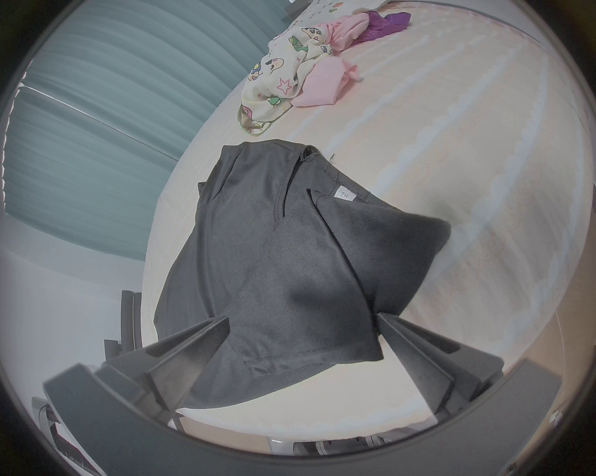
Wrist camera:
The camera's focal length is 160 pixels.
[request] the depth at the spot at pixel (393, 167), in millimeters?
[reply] Looks like 119 millimeters.
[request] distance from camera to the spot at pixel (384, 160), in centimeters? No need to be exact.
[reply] Depth: 13 centimeters.
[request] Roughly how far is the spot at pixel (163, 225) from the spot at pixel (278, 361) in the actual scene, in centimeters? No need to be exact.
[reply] Best guess: 74 centimeters.
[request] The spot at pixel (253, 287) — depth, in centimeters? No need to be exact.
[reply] 16 centimeters, roughly.
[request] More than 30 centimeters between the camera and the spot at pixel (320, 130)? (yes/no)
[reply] no
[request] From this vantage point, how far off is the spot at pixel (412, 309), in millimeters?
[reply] The camera is 87 millimeters from the spot at pixel (412, 309).
